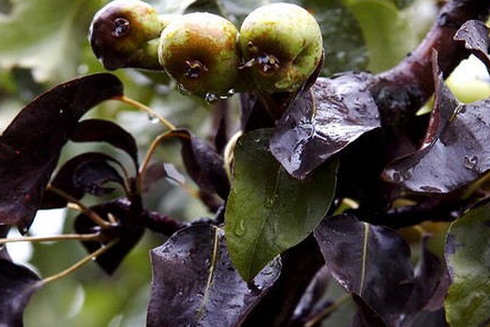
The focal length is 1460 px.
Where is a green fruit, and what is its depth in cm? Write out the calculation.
Pixel: (281, 46)
Opposite edges: (273, 3), (288, 91)
Size in the image = sqrt((288 - 273)^2 + (91 - 3)^2) = 89 px
Real size ≈ 2.9 cm
Depth = focal length * real size / size in the image = 1460 * 2.9 / 89 = 47.6 cm
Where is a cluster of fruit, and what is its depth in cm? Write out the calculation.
Pixel: (211, 46)
Opposite edges: (89, 37), (322, 57)
Size in the image = sqrt((322 - 89)^2 + (57 - 37)^2) = 234 px
Real size ≈ 7.8 cm
Depth = focal length * real size / size in the image = 1460 * 7.8 / 234 = 48.7 cm
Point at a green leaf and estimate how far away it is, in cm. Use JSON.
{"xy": [489, 288], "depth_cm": 49.9}
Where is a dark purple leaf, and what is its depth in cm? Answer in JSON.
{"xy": [196, 304], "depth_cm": 50.2}
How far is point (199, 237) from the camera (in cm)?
52.0
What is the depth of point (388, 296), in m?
0.517
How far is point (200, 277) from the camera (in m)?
0.510
